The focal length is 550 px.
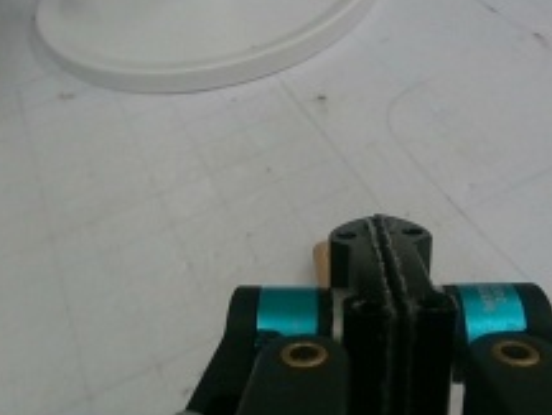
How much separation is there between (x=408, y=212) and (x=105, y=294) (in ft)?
0.395

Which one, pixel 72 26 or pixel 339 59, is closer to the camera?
pixel 339 59

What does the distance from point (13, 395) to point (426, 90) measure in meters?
0.214

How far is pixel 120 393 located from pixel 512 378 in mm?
153

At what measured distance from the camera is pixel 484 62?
272 mm

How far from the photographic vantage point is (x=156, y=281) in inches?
8.38

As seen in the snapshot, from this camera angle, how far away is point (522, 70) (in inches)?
10.38

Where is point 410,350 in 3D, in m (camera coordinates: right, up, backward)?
(0.018, -0.019, -0.071)

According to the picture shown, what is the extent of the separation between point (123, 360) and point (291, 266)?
0.068 meters

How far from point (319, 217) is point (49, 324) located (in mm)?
109

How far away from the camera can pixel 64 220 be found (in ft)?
0.796

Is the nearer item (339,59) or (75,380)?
(75,380)

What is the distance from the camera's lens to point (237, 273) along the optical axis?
0.686 ft

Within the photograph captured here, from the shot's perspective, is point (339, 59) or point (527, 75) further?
point (339, 59)

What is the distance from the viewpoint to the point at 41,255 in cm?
23.1

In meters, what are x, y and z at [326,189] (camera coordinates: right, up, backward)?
(0.022, 0.007, -0.231)

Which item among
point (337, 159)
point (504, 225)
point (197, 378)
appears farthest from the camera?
point (337, 159)

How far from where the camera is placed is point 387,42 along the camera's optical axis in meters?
0.297

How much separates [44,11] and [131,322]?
0.235 m

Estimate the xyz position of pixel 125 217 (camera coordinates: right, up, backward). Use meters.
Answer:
(-0.063, -0.005, -0.238)

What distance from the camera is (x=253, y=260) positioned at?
8.33 inches

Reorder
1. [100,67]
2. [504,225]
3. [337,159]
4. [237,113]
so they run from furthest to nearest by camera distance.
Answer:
[100,67] → [237,113] → [337,159] → [504,225]

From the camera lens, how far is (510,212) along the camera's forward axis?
0.680 feet
